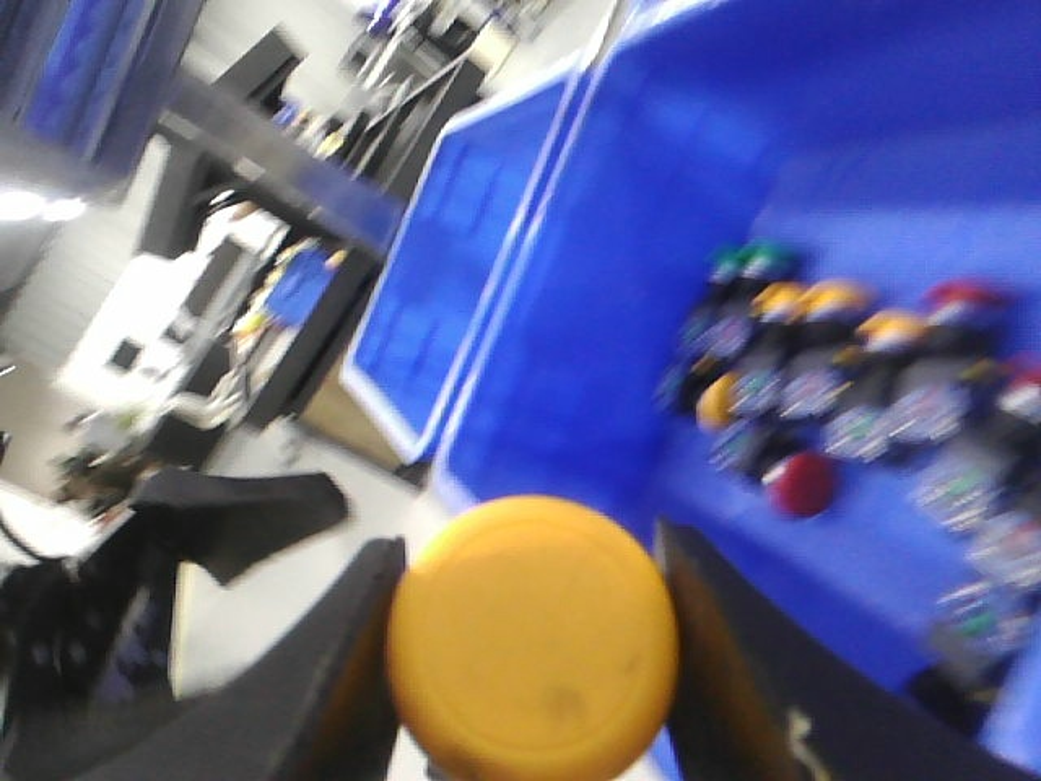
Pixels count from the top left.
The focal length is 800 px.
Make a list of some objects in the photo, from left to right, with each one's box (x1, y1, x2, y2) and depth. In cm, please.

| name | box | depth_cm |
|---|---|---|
| blue storage bin | [342, 67, 586, 462] | 100.9 |
| blue storage bin | [434, 0, 1041, 690] | 49.9 |
| red ball | [763, 451, 838, 517] | 44.2 |
| small clear bottle | [913, 451, 1002, 535] | 35.4 |
| red ball | [926, 278, 1008, 308] | 38.4 |
| small clear bottle | [937, 581, 1033, 664] | 31.8 |
| small clear bottle | [968, 509, 1041, 594] | 32.5 |

